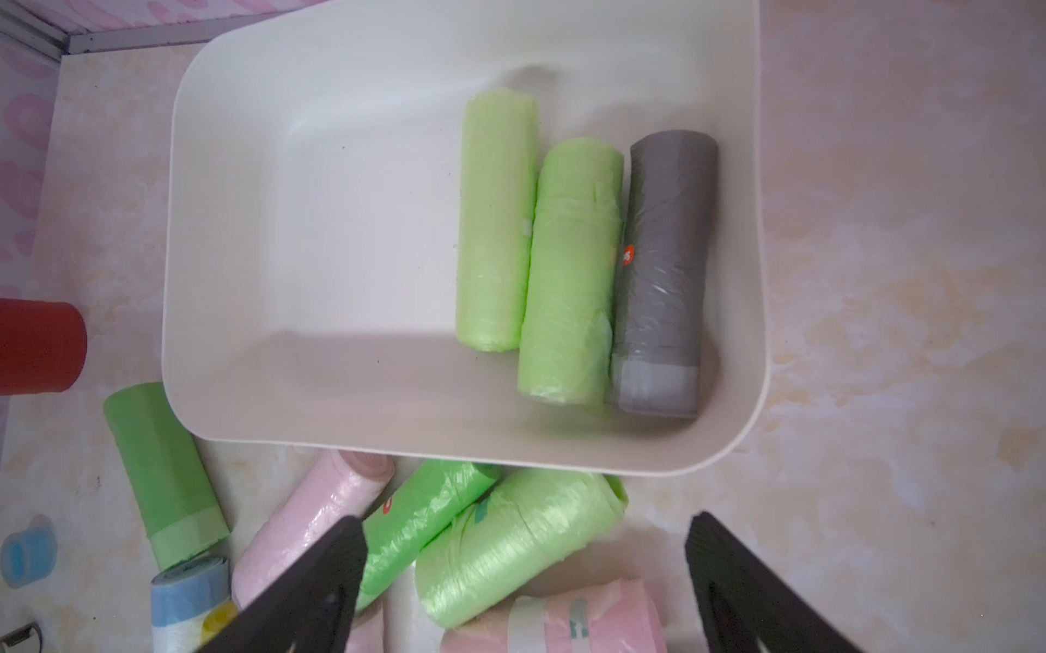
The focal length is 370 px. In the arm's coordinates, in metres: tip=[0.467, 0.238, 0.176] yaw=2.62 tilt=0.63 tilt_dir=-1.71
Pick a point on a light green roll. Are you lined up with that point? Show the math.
Light green roll: pixel (568, 336)
Where the gripper would land, going straight down: (567, 461)
Gap right in the picture ≈ -0.001 m
Gap up in the picture ≈ 0.058 m
Picture right, in the arm's axes = (cos(yaw), sin(yaw)) = (cos(2.62), sin(2.62)) = (-0.867, 0.498)
Picture up, in the arm's axes = (-sin(yaw), cos(yaw)) = (-0.498, -0.867)
Move = gap right × picture right + gap up × picture up = -0.001 × (-0.867, 0.498) + 0.058 × (-0.498, -0.867) = (-0.028, -0.051) m
Target = tip + move = (0.467, 0.238) + (-0.028, -0.051) = (0.439, 0.187) m
Length of the move = √((-0.028)² + (-0.051)²) = 0.058 m
Lined up (within 0.02 m)? 0.058 ≥ 0.02, so no
